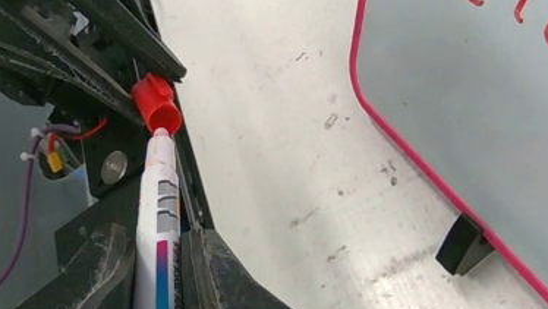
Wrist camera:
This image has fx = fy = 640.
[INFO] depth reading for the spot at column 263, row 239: 42.6 centimetres
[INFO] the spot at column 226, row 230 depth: 44.5 centimetres
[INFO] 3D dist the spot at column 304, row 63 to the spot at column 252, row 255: 14.1 centimetres
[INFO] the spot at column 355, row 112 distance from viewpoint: 42.5 centimetres
